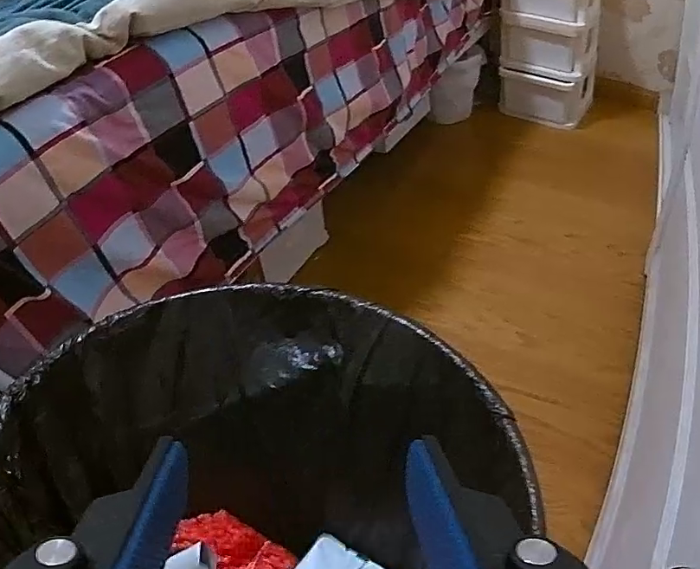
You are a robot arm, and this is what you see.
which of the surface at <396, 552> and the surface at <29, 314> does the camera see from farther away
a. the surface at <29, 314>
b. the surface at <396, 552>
a
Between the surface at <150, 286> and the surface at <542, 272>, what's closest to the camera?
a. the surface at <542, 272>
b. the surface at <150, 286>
b
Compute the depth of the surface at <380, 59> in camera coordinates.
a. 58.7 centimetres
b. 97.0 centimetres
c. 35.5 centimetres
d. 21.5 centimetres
b
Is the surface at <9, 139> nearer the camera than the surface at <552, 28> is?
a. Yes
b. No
a
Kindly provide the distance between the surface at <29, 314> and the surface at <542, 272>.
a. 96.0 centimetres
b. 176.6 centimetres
a
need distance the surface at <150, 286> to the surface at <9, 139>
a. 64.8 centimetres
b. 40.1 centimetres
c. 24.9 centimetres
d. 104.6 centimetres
c
